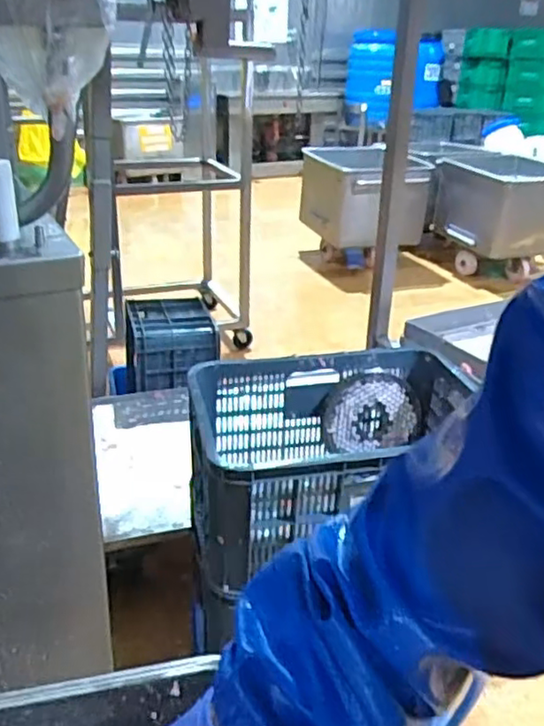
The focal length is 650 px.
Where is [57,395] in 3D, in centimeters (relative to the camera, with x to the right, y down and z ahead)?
(-31.5, 4.7, 95.0)

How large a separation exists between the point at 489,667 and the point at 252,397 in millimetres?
1004

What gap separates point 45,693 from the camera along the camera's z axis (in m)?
0.693

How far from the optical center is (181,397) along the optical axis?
194.9 cm

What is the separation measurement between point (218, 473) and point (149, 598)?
798mm

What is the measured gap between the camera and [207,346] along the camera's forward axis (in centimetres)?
195.2

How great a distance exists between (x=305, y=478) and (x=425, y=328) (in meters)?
1.226

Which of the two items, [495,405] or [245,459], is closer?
[495,405]

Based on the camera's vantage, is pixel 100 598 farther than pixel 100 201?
No

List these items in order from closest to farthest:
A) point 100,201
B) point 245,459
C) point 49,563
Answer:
point 49,563 → point 245,459 → point 100,201

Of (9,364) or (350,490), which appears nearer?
(9,364)

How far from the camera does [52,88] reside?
0.750 metres

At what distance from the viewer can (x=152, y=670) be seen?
71.1 centimetres

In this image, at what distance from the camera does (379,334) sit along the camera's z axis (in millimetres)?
2109

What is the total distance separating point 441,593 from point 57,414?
76.3cm

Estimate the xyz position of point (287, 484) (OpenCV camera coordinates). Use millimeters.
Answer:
(23, 180, 980)

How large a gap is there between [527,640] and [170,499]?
51.29 inches

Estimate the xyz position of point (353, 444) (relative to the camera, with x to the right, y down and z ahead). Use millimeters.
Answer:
(167, 165, 1351)

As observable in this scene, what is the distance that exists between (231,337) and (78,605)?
6.524 ft

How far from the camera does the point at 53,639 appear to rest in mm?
1032

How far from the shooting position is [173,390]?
76.58 inches

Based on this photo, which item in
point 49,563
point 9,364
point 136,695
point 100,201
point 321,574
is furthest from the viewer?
point 100,201

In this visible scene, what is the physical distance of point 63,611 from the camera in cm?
103.6
